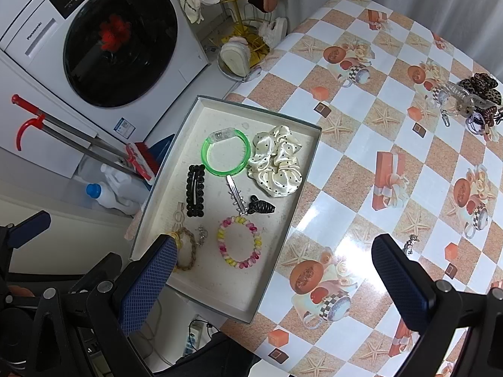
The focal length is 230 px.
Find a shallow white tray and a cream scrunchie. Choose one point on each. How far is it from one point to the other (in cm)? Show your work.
Shallow white tray: pixel (299, 193), depth ≈ 31.0 cm
Cream scrunchie: pixel (276, 161), depth ≈ 31.8 cm
Offset across the image ≈ 5.3 cm
Depth offset = 31.8 - 31.0 = 0.8 cm
Total distance = √(offset across the image² + depth offset²) = √(5.3² + 0.8²) = 5.4 cm
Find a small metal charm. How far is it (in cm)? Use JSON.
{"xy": [409, 243], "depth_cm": 29.4}
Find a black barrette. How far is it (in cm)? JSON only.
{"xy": [196, 191], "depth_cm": 33.6}
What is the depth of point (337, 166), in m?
0.341
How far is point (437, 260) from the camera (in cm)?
27.9
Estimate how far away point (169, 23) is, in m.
0.728
